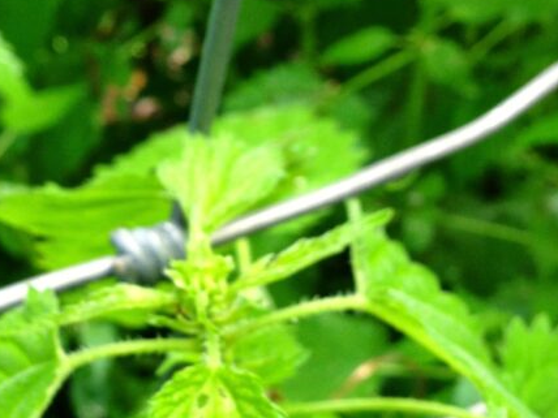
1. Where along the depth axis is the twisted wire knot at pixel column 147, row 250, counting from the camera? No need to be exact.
About 26 centimeters.
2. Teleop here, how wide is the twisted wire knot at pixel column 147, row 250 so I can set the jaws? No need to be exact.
About 1 centimeter.
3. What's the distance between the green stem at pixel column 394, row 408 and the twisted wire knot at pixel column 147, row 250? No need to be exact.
About 6 centimeters.
